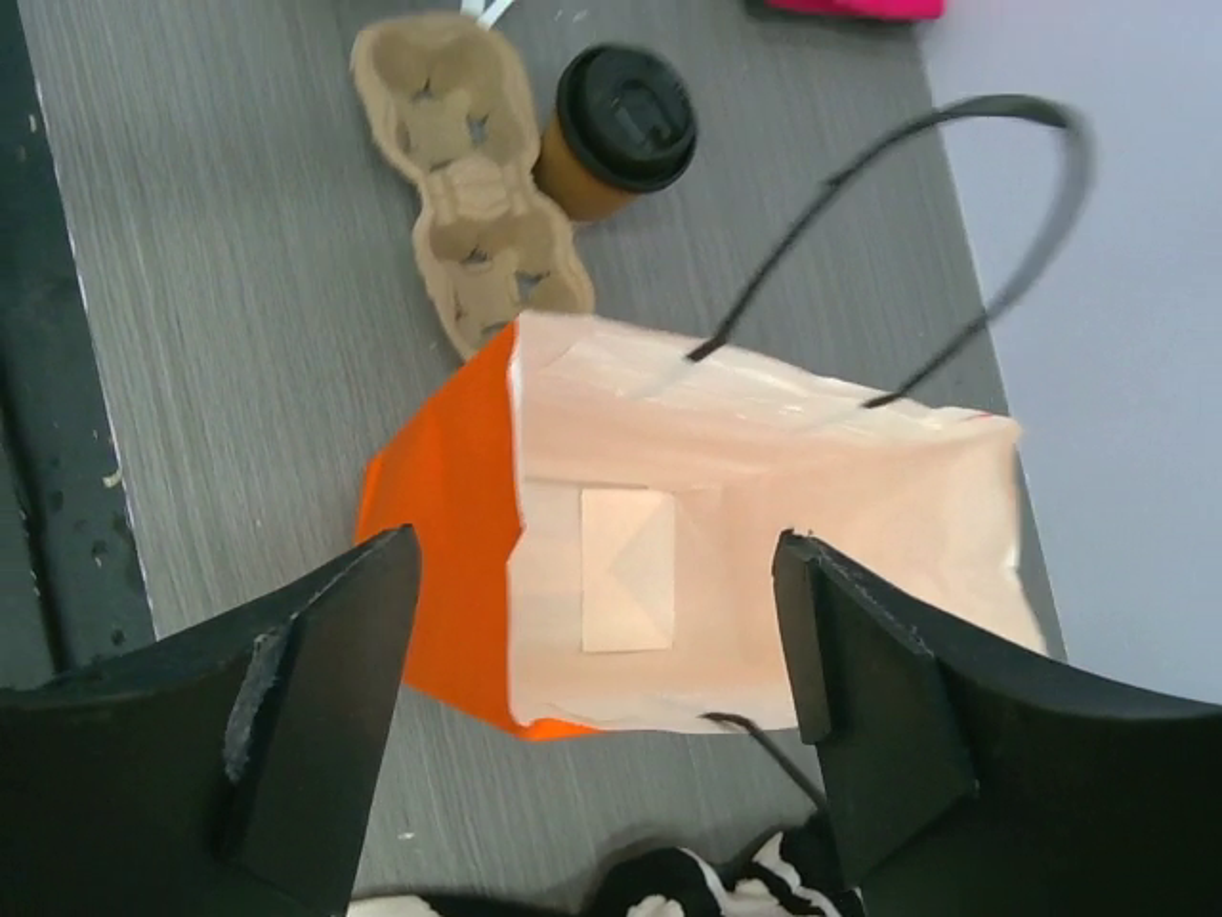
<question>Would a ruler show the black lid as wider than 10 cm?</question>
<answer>No</answer>
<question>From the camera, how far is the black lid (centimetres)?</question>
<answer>Its depth is about 42.0 cm.</answer>
